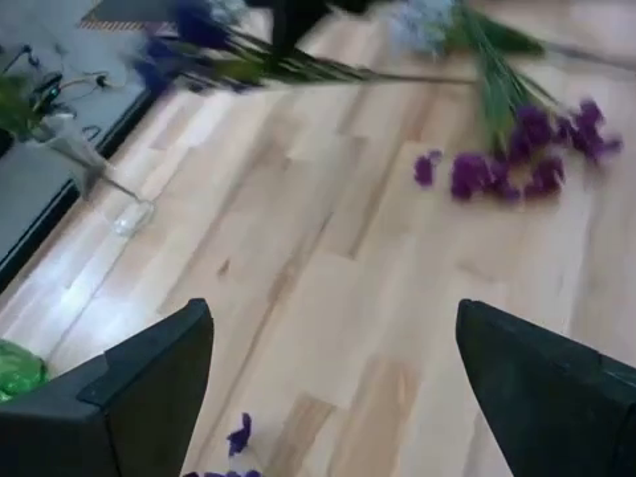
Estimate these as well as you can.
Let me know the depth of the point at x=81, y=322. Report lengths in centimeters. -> About 44.3 centimeters
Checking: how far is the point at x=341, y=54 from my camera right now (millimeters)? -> About 596 millimeters
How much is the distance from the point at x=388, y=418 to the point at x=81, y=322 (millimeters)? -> About 332 millimeters
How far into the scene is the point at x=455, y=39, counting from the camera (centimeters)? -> About 52.0 centimeters
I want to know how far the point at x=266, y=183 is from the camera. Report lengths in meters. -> About 0.491 meters
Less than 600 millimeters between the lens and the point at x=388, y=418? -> Yes
